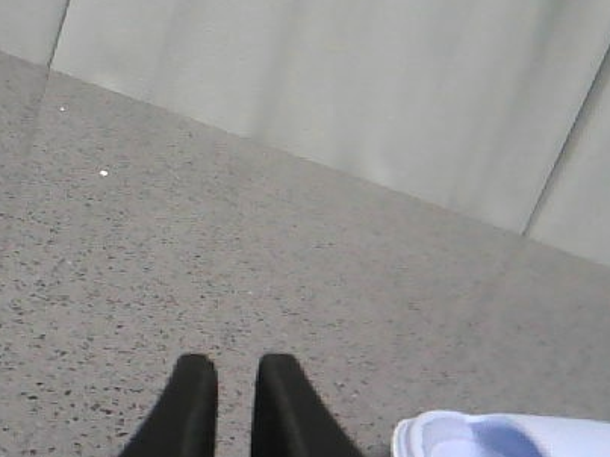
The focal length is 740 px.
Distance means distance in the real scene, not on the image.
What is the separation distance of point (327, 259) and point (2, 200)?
19.2 cm

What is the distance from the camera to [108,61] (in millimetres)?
595

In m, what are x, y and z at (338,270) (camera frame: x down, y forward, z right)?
(0.025, 0.448, 0.020)

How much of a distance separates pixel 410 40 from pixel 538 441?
1.362 feet

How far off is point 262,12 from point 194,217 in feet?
0.75

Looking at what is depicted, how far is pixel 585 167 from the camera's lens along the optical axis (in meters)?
0.66

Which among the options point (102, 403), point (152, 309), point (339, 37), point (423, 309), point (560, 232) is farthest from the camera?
point (560, 232)

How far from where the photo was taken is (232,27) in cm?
59.3

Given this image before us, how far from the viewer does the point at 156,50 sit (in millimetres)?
593

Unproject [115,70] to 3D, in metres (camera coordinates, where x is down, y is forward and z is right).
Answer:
(-0.130, 0.598, -0.155)

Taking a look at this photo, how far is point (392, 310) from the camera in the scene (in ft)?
1.39

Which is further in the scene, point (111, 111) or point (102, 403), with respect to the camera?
point (111, 111)

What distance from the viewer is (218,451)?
26.0cm

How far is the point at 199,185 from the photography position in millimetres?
484

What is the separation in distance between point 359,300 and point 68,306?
0.17m

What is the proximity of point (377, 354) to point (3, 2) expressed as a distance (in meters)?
0.42

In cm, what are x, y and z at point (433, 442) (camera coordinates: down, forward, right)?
(7.6, 27.7, 4.5)

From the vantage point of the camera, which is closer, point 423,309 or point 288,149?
point 423,309

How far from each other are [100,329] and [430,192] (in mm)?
419

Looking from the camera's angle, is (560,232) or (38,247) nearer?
(38,247)

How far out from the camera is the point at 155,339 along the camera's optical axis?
0.30 meters

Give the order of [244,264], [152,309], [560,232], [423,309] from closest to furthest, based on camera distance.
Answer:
1. [152,309]
2. [244,264]
3. [423,309]
4. [560,232]

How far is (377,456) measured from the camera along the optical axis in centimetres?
29.7
